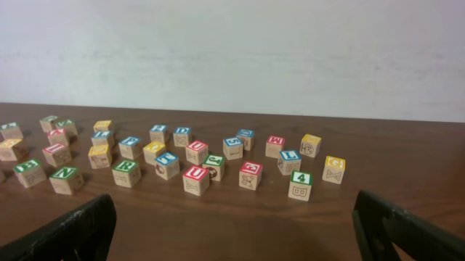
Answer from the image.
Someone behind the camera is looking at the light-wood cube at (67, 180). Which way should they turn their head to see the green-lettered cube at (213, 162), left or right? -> Right.
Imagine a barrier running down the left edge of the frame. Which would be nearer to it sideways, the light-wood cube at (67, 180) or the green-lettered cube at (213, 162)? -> The light-wood cube.
